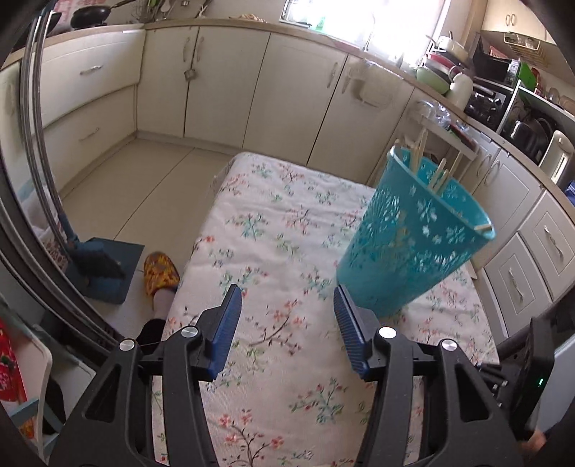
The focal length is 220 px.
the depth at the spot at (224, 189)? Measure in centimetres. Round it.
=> approx. 31 centimetres
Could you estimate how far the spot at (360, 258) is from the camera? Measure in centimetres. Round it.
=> approx. 21 centimetres
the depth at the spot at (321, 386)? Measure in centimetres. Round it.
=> approx. 16 centimetres
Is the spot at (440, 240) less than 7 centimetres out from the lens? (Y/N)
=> N
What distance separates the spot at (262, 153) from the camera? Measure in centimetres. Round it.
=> approx. 118 centimetres
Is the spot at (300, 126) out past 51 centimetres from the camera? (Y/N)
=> Y
